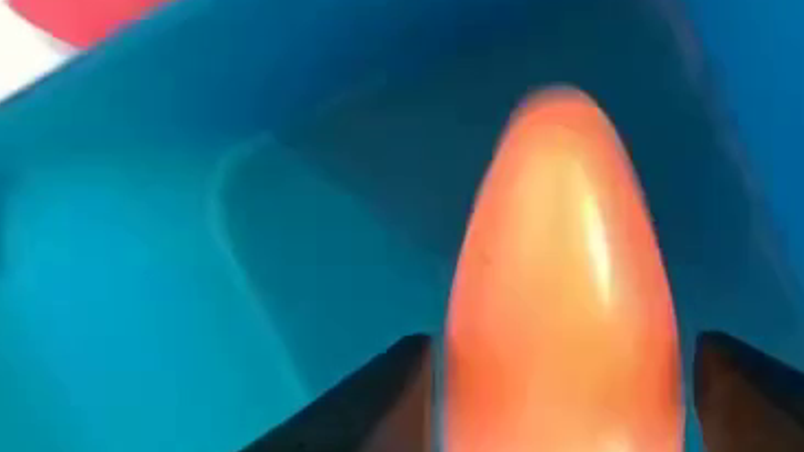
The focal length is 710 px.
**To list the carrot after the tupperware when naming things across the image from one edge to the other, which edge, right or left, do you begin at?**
Left.

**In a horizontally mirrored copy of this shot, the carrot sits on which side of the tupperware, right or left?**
Left.

